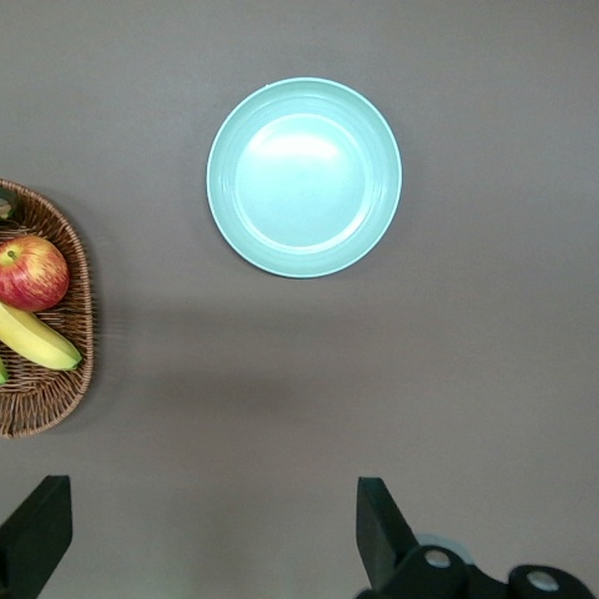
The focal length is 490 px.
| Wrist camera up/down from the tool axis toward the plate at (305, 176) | Up. |
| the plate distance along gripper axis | 14 in. |
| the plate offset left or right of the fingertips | Right: 3 in. |
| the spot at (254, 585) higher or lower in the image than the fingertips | Lower. |
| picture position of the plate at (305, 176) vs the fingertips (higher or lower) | Higher. |
